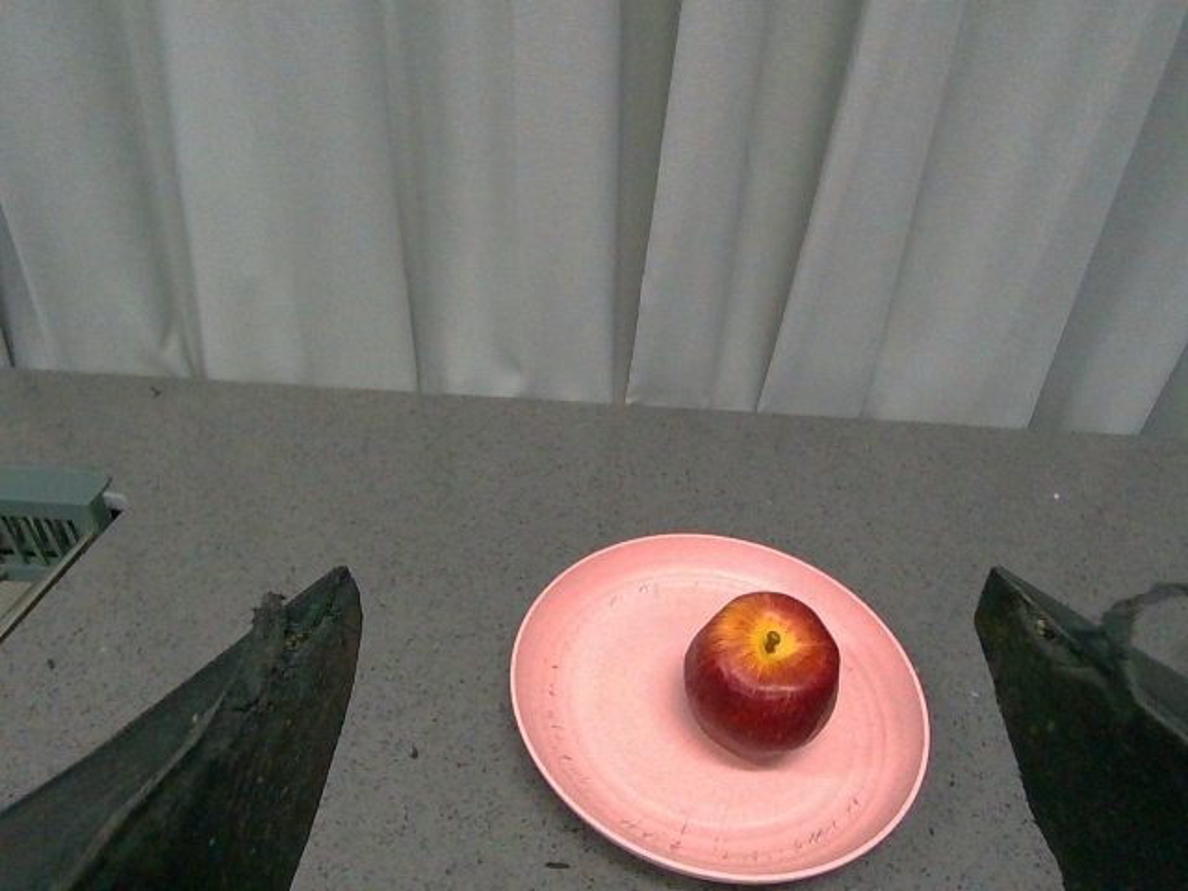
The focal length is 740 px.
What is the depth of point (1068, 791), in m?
0.081
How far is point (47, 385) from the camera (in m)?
0.690
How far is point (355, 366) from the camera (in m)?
0.697
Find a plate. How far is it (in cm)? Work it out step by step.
Position in the image: (613, 737)
Edges: (528, 613), (910, 804)
Apparent size = sqrt((910 - 528)^2 + (804 - 613)^2) = 427 px
Actual size: about 22.1 cm
Depth = focal length * actual size / apparent size = 740 * 22.1 / 427 = 38.3 cm
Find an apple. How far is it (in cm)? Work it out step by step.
Position in the image: (765, 659)
Edges: (706, 734), (820, 620)
Apparent size = sqrt((820 - 706)^2 + (734 - 620)^2) = 161 px
Actual size: about 8.2 cm
Depth = focal length * actual size / apparent size = 740 * 8.2 / 161 = 37.7 cm
